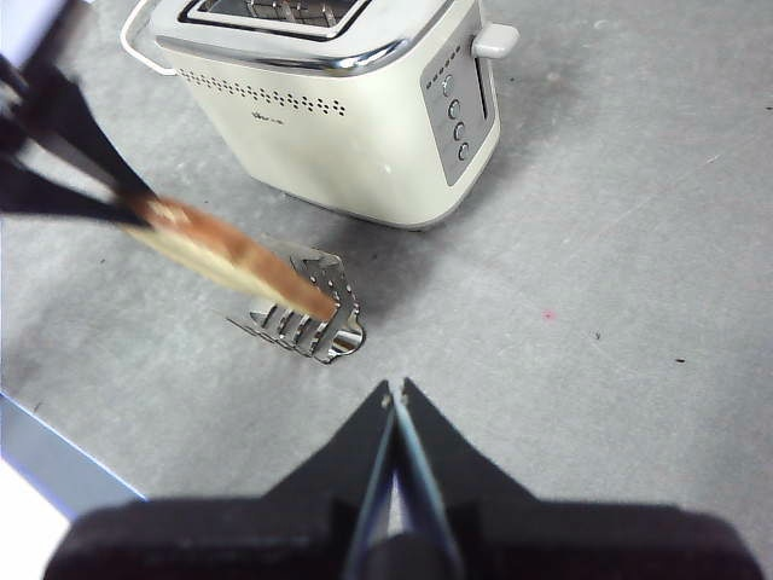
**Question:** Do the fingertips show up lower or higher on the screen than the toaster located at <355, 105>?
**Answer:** Lower.

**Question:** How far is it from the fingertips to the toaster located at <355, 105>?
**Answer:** Around 0.271 metres.

